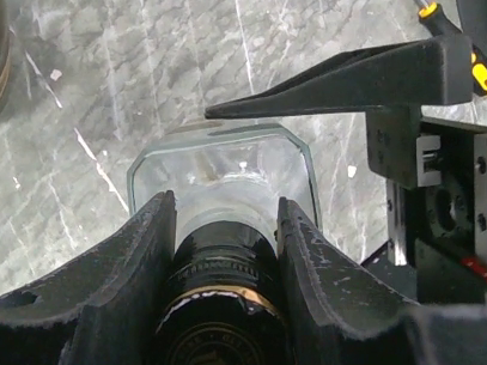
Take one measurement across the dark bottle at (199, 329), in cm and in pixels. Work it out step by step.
Actual size: about 2.3 cm
Opposite edges: (153, 336), (283, 317)
Apparent size = sqrt((283 - 153)^2 + (336 - 317)^2) = 131 px
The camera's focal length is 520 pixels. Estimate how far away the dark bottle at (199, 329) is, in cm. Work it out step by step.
Depth = focal length * actual size / apparent size = 520 * 2.3 / 131 = 9.1 cm
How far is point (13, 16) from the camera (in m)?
0.332
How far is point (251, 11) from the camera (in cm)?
40.1
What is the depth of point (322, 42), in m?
0.428
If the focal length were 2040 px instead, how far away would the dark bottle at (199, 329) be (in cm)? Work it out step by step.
Depth = focal length * actual size / apparent size = 2040 * 2.3 / 131 = 35.8 cm
